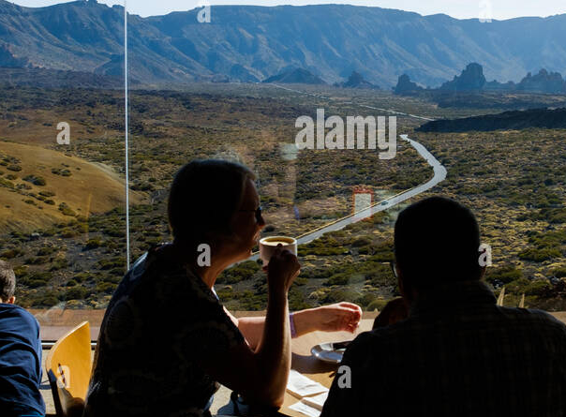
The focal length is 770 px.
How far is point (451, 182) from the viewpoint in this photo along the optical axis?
124 inches

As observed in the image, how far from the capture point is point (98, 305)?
10.6 feet

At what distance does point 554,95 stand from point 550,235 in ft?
2.04

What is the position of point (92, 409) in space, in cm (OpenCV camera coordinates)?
(-43, 45, 179)

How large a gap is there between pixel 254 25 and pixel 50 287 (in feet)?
4.44

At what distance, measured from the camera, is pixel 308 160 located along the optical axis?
316cm

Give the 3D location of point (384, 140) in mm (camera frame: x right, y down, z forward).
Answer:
(425, -286, 3160)

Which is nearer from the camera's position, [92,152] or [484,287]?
[484,287]

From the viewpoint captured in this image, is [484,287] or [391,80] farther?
[391,80]

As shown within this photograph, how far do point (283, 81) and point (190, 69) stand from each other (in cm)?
40

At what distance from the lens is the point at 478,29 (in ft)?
10.3

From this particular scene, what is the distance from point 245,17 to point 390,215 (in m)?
1.00

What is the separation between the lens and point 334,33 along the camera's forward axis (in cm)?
315

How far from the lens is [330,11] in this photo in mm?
3094

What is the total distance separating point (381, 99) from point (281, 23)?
1.75 ft

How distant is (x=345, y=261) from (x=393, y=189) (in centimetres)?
36

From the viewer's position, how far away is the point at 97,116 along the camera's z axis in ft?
10.3

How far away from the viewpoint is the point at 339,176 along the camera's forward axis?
316 cm

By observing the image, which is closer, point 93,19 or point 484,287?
point 484,287

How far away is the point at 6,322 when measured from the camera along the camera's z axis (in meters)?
2.12

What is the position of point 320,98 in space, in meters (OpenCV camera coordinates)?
(0.16, -0.46, 3.22)
